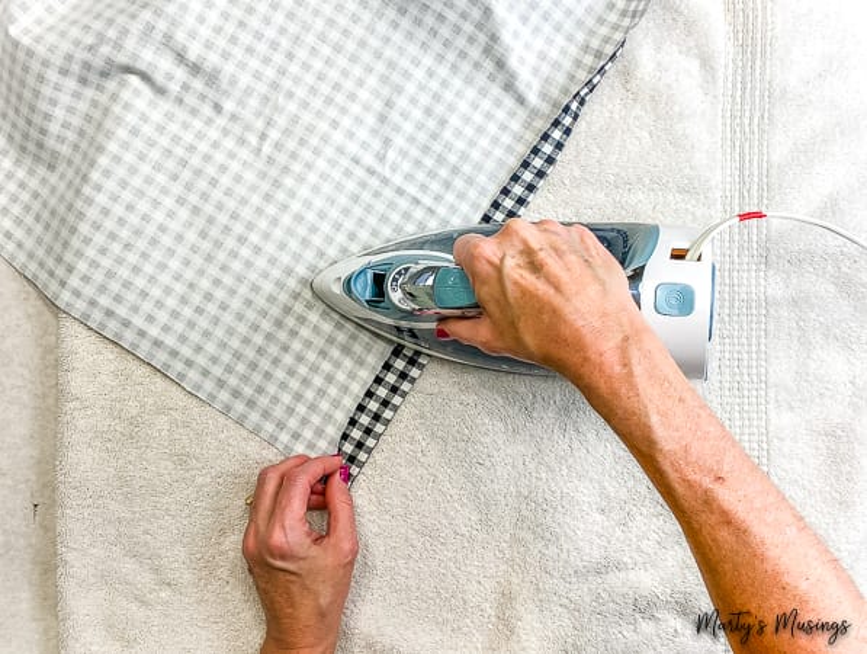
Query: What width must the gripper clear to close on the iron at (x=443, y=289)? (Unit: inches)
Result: Something like 4.1 in.
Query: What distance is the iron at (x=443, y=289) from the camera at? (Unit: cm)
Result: Approximately 88.6 cm.
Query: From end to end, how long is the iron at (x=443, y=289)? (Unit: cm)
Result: Around 28.5 cm long.
